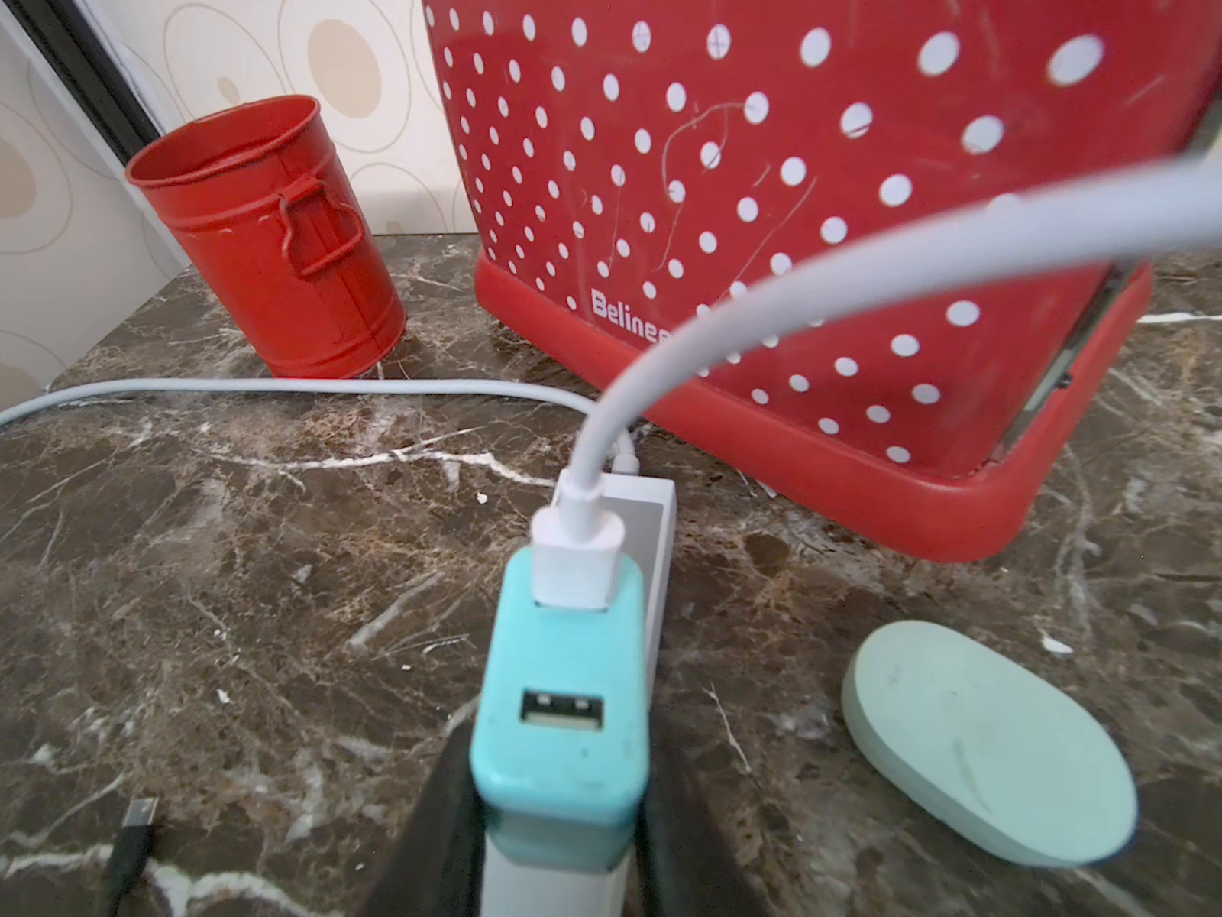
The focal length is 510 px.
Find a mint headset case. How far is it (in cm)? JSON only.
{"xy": [987, 755], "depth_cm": 12.5}
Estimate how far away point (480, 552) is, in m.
0.22
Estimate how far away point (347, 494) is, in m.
0.25
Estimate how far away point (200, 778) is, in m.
0.18
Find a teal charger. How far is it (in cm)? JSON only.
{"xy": [563, 715], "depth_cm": 7.7}
